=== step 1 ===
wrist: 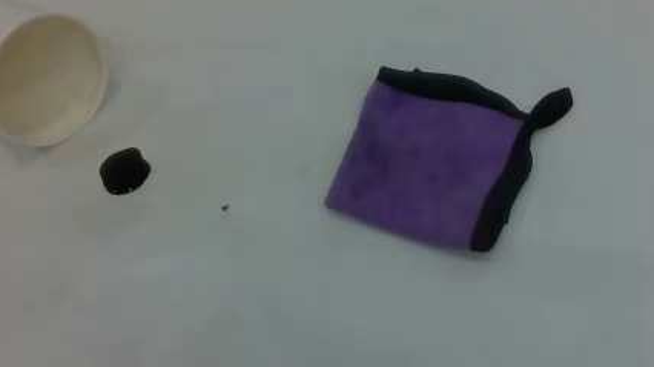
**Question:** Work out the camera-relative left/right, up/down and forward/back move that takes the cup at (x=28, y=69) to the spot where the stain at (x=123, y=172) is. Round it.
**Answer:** Right: 6 cm / down: 7 cm / back: 0 cm

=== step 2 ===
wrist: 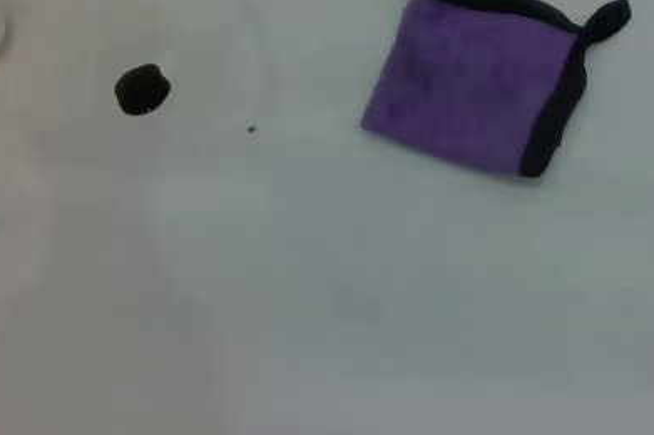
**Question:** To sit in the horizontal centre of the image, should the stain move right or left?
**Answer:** Right

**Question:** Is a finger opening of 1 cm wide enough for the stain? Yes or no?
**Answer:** No

